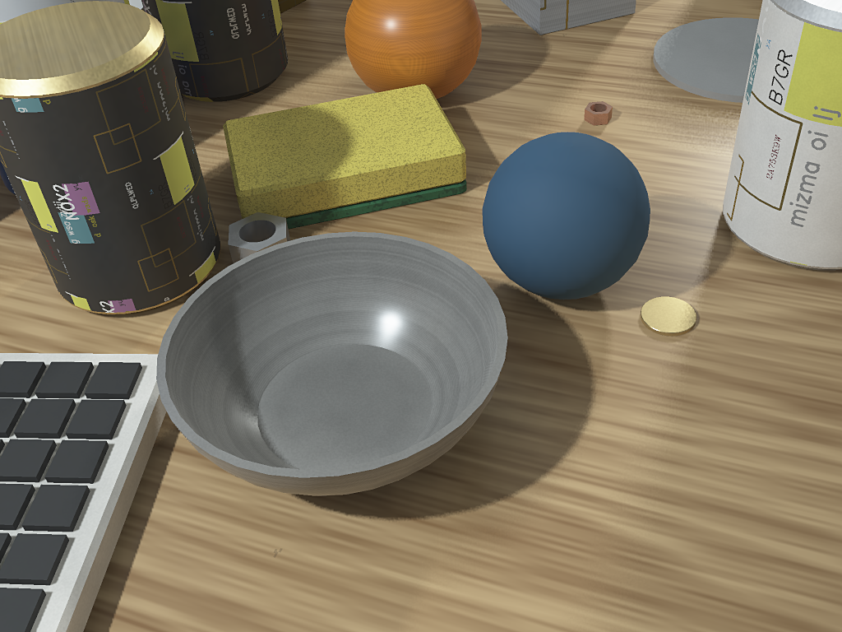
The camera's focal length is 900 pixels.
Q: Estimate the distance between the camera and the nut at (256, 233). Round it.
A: Approximately 0.41 metres.
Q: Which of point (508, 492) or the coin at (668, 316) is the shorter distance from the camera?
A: Point (508, 492).
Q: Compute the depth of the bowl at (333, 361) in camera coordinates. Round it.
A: The bowl at (333, 361) sits about 0.35 metres away.
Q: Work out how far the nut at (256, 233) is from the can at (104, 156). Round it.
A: ~0.09 metres
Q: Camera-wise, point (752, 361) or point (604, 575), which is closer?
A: Point (604, 575) is closest.
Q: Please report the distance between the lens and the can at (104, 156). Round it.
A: About 0.33 metres from the camera.
